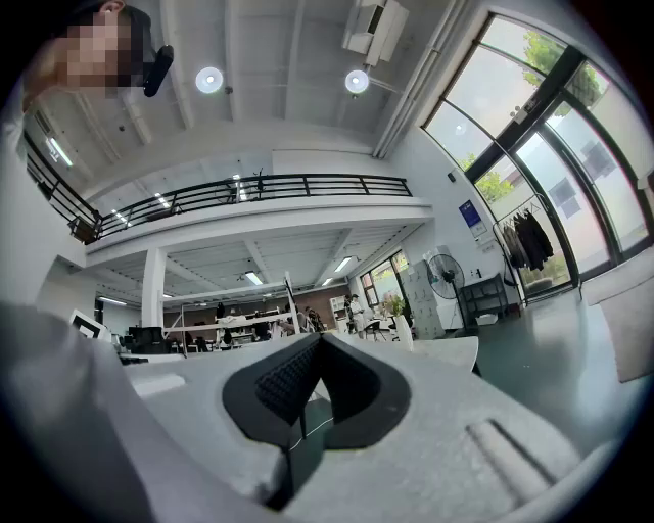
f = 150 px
Which has the larger distance to the camera, the spot at pixel (236, 148) or the spot at pixel (403, 236)?
Answer:
The spot at pixel (403, 236)
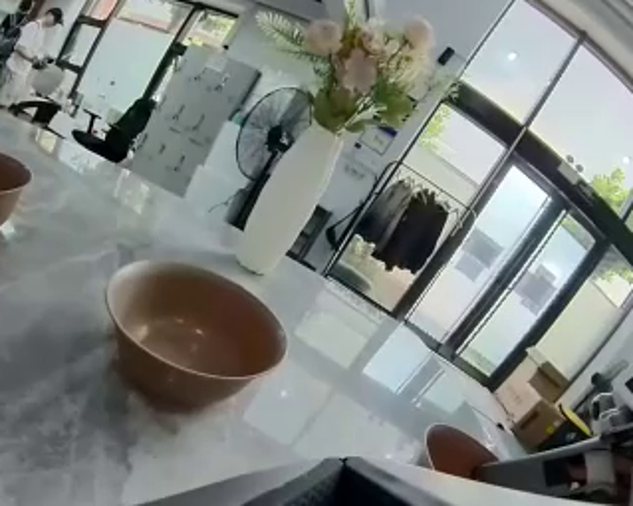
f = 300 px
Which has the larger distance to the camera, the spot at pixel (534, 235) or the spot at pixel (604, 475)?
Answer:
The spot at pixel (534, 235)
